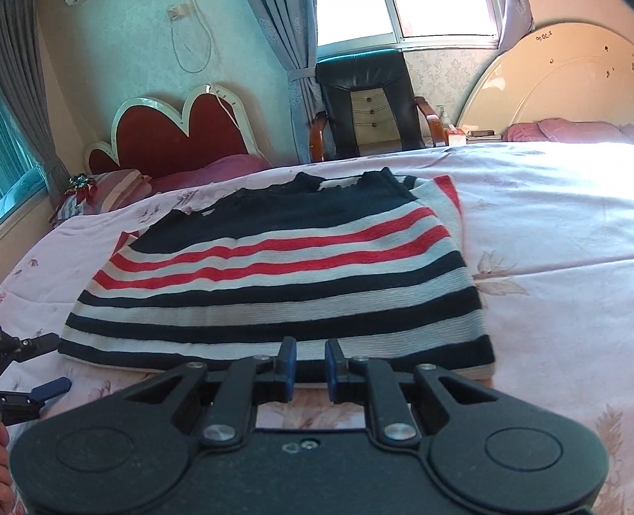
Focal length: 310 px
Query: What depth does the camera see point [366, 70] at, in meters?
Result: Its depth is about 1.272 m.
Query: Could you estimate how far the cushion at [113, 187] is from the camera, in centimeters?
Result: That's 143.5 cm.
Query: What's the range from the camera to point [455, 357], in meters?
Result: The camera is 0.166 m from point [455, 357].
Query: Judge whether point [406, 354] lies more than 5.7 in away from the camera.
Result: Yep.
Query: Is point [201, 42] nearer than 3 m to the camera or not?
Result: Yep.
